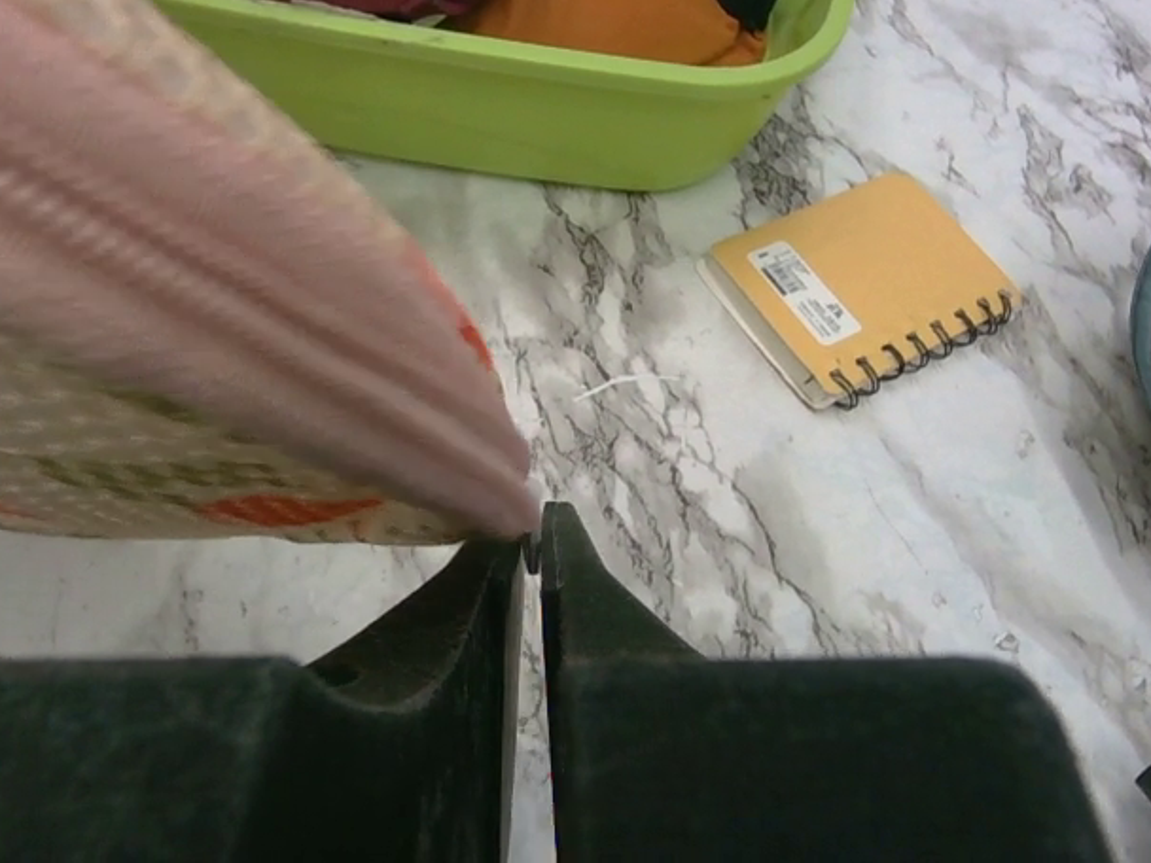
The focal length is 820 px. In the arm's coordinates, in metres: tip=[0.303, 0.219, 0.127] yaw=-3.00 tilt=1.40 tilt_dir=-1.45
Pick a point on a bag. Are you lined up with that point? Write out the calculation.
Bag: at (118, 337)
Spot straight below the gripper: (502, 663)
Offset right in the picture ≈ -0.037 m
Offset up in the picture ≈ -0.022 m, ignoring height (the point only appears above the landing spot because of the viewpoint)
Picture right, in the arm's axes = (cos(yaw), sin(yaw)) = (cos(-3.00), sin(-3.00)) = (-0.990, -0.141)
Picture up, in the arm's axes = (-sin(yaw), cos(yaw)) = (0.141, -0.990)
Move = offset right * picture right + offset up * picture up = -0.037 * (-0.990, -0.141) + (-0.022) * (0.141, -0.990) = (0.034, 0.027) m
Target = tip + move = (0.303, 0.219) + (0.034, 0.027) = (0.337, 0.246) m
Distance to move = sqrt(0.034^2 + 0.027^2) = 0.043 m
Lined up (within 0.02 m)? 0.043 >= 0.02, so no
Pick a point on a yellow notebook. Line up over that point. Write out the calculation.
Yellow notebook: at (860, 286)
Spot straight below the gripper: (502, 663)
Offset right in the picture ≈ 0.134 m
Offset up in the picture ≈ 0.141 m
Picture right, in the arm's axes = (cos(yaw), sin(yaw)) = (cos(-3.00), sin(-3.00)) = (-0.990, -0.141)
Picture up, in the arm's axes = (-sin(yaw), cos(yaw)) = (0.141, -0.990)
Move = offset right * picture right + offset up * picture up = 0.134 * (-0.990, -0.141) + 0.141 * (0.141, -0.990) = (-0.113, -0.158) m
Target = tip + move = (0.303, 0.219) + (-0.113, -0.158) = (0.190, 0.061) m
Distance to move = sqrt((-0.113)^2 + (-0.158)^2) = 0.194 m
Lined up before the move (within 0.02 m)? 0.194 >= 0.02, so no
